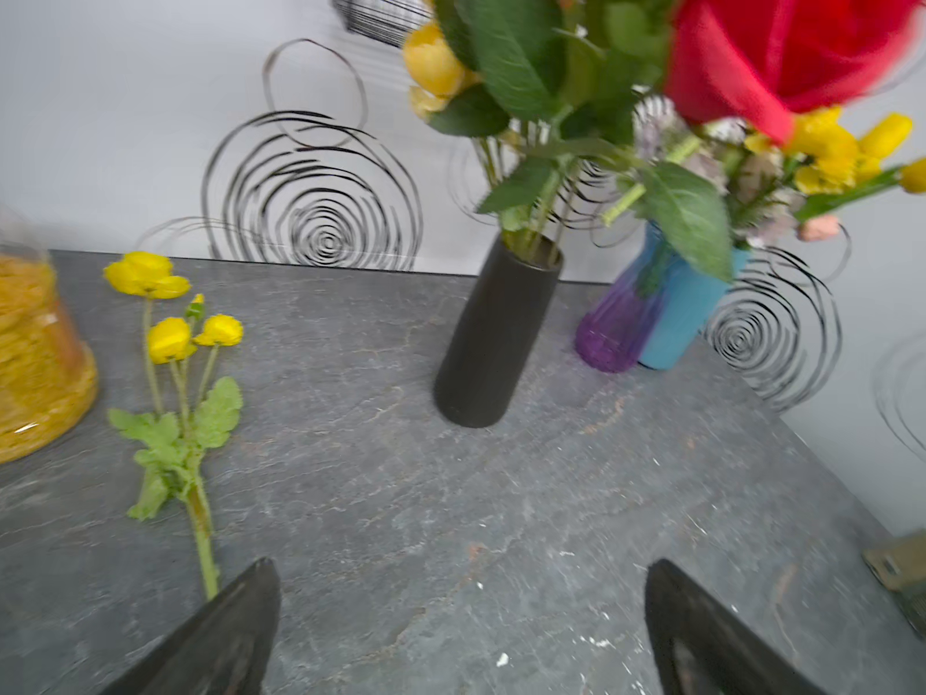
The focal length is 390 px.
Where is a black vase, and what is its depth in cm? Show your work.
Pixel: (508, 302)
Endpoints: (461, 315), (532, 344)
Apparent size = √((532 − 461)² + (344 − 315)²) = 77 px
Physical size ≈ 7.9 cm
Distance from the camera = focal length × physical size / apparent size = 390 × 7.9 / 77 = 40.0 cm
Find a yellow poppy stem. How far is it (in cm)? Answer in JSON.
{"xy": [149, 365], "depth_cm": 40.6}
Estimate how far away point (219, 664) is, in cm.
7.2
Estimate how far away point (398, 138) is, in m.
0.565
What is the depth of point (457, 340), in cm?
41.8
